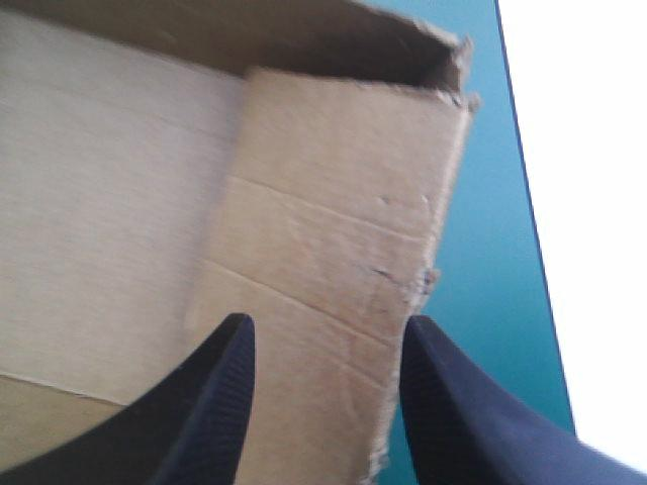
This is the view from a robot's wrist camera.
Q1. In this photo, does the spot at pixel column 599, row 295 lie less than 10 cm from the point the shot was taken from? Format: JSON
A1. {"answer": false}

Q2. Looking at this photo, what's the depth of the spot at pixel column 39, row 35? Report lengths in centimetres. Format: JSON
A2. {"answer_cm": 24.4}

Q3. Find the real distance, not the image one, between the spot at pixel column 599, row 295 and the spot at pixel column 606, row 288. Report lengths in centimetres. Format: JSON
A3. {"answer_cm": 0.5}

